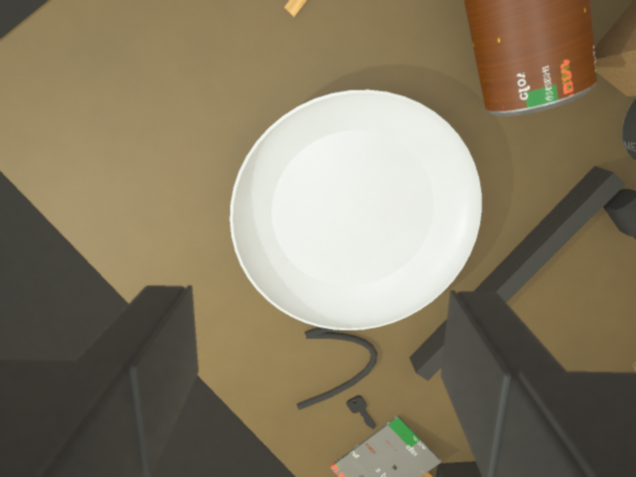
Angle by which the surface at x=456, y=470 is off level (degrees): 90°
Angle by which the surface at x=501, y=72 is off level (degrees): 59°
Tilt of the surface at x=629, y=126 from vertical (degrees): 0°
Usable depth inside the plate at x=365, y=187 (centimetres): 2.4 cm
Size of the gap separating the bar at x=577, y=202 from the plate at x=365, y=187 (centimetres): 4.1 cm
